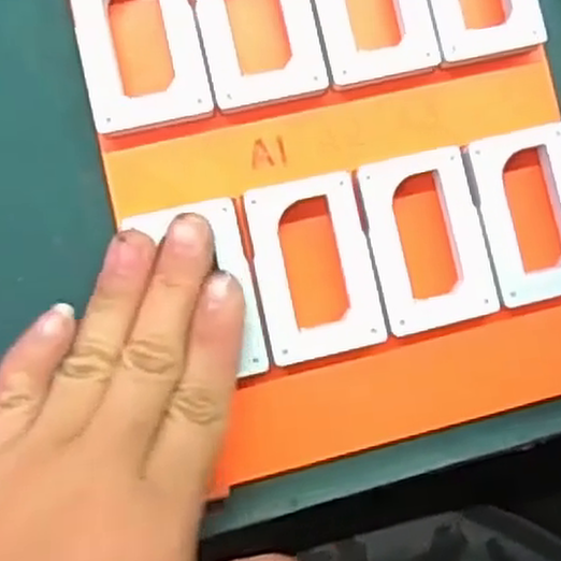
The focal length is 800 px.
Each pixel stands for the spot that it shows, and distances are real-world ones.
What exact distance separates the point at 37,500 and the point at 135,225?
0.087m

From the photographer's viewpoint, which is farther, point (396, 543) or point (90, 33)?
point (396, 543)

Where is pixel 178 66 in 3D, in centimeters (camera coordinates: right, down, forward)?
(-3.4, -7.3, 27.0)

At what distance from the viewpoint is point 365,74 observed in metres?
0.271

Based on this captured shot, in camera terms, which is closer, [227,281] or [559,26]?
[227,281]

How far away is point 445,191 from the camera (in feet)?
0.901

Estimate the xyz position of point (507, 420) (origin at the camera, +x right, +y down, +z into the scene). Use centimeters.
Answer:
(8.4, 5.1, 29.3)

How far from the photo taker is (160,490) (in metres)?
0.246

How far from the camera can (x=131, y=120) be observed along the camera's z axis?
270 mm

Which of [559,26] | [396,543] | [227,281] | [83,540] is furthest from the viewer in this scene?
[396,543]

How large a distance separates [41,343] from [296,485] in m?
0.101

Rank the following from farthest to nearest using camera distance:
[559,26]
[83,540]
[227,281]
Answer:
1. [559,26]
2. [227,281]
3. [83,540]

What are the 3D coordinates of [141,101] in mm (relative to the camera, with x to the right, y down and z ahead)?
(-46, -61, 270)

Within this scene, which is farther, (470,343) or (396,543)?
(396,543)

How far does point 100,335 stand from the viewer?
263 millimetres

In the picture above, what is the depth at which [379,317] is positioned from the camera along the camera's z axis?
0.899 feet

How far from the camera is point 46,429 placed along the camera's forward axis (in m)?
0.251

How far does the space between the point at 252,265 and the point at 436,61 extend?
9.6cm

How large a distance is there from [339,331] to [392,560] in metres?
0.130

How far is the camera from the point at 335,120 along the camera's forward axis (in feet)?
0.926

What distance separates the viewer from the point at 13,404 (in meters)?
0.257
